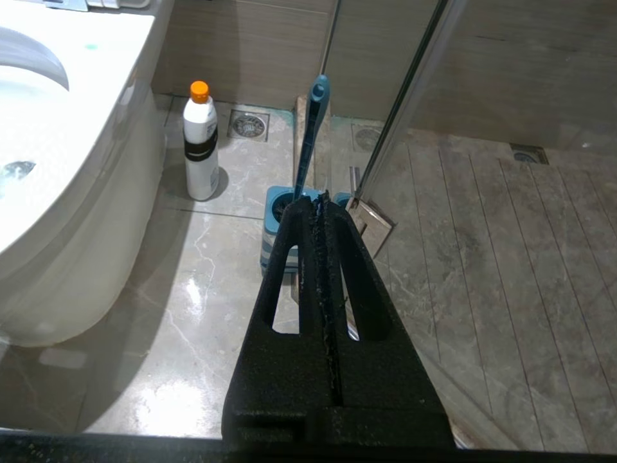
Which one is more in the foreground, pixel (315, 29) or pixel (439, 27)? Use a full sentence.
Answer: For pixel (315, 29) versus pixel (439, 27), closer to the camera is pixel (439, 27).
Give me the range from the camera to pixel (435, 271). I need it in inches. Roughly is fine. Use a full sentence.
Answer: Along the camera's viewing axis, pixel (435, 271) is 31 inches out.
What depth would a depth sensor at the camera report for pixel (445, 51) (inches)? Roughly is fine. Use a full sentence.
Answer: From the viewpoint of this photo, pixel (445, 51) is 14 inches away.
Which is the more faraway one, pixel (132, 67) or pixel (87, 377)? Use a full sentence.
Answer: For pixel (132, 67) versus pixel (87, 377), the deeper object is pixel (87, 377).
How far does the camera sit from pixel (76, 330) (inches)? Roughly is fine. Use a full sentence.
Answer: The range from the camera to pixel (76, 330) is 24 inches.
